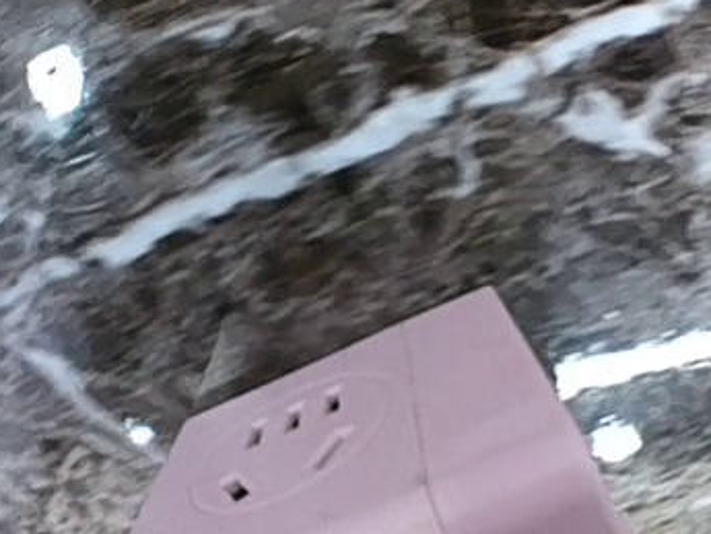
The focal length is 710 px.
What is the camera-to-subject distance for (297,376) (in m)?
0.118

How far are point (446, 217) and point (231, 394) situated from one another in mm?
49

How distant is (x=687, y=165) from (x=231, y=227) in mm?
81

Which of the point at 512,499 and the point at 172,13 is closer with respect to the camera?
the point at 512,499

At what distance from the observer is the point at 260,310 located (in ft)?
0.395

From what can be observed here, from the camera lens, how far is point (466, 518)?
0.223 ft

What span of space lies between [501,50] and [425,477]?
0.232 ft

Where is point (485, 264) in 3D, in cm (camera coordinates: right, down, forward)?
(2.2, 0.0, 11.9)

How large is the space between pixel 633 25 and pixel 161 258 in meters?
0.090

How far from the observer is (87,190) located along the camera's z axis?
0.115 metres

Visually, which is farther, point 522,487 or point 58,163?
point 58,163

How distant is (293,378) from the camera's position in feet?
0.388

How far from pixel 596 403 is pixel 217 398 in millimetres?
70

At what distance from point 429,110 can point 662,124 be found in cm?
4.2

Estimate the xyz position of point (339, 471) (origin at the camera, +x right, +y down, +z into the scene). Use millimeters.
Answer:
(-2, 25, 84)

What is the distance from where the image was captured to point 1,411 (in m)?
0.124

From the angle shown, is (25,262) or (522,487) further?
(25,262)

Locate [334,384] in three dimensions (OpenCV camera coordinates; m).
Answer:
(-0.003, 0.018, 0.110)

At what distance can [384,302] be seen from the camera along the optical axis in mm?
120

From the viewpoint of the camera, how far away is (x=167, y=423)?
0.125 meters

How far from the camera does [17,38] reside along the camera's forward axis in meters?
0.108
